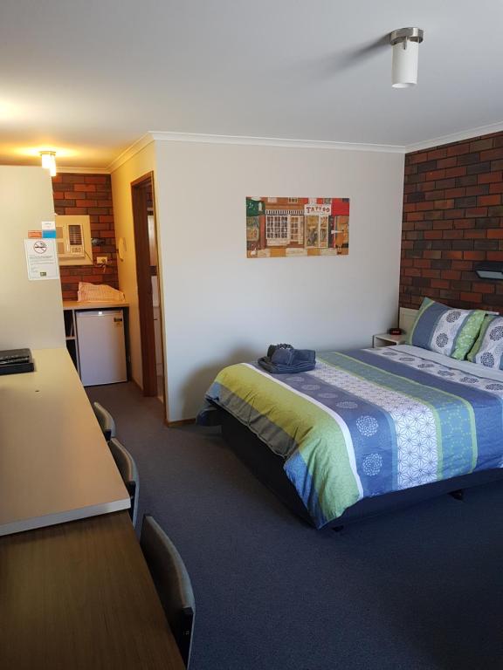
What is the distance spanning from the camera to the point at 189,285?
4.25 meters

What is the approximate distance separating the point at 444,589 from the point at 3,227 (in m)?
3.16

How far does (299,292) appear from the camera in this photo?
4688 mm

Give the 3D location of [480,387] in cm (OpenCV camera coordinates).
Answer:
(145, 33, 325)

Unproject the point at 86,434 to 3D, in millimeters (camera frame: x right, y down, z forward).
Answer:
(-652, 390, 2023)

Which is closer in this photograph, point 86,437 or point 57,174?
point 86,437

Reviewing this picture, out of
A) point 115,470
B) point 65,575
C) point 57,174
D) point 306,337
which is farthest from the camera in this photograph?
point 57,174

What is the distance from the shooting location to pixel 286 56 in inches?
90.4

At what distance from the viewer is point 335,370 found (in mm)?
3756

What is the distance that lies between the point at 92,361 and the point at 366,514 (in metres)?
3.59

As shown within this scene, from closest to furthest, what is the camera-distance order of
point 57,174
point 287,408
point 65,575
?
point 65,575 → point 287,408 → point 57,174

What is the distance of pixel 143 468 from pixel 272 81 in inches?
103

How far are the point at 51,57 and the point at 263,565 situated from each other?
2583 mm

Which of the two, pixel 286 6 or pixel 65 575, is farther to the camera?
pixel 286 6

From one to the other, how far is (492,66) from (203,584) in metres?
2.87

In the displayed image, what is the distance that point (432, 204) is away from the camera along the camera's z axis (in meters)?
4.61

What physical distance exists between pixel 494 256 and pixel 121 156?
3466mm

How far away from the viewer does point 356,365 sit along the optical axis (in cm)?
384

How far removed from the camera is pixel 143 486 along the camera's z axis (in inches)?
134

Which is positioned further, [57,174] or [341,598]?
[57,174]

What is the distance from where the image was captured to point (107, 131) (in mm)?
3832

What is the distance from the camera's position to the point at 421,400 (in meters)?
3.02

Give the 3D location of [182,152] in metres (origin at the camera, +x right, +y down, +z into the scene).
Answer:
(-0.55, -1.44, 4.04)
